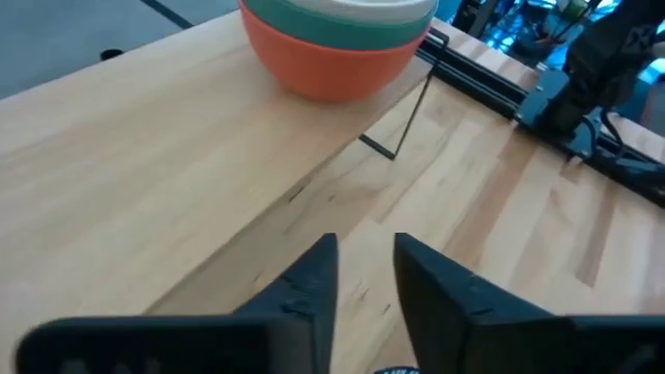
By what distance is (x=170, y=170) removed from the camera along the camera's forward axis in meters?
0.229

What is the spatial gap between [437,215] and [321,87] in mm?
255

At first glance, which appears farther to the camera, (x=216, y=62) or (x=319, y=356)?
(x=216, y=62)

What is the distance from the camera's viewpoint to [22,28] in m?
1.759

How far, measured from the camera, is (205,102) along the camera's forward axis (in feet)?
0.892

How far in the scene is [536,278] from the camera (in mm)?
402

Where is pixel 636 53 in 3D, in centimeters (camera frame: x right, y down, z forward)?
(38.2, -17.4, 42.3)

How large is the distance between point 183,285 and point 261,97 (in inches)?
6.53

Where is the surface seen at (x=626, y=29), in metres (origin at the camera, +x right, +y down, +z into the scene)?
(0.362, -0.201, 0.415)

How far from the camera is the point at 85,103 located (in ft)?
0.819

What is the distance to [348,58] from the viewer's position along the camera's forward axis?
0.749 feet

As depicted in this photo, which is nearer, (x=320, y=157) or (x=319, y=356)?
(x=319, y=356)

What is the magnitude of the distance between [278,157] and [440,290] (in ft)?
0.653

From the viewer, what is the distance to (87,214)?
20.1 cm

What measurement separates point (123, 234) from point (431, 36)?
67.1 centimetres

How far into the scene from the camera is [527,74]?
0.664m

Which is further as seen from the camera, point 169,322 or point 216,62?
point 216,62

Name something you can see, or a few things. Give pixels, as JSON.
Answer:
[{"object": "thin black shelf leg", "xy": [406, 127]}]
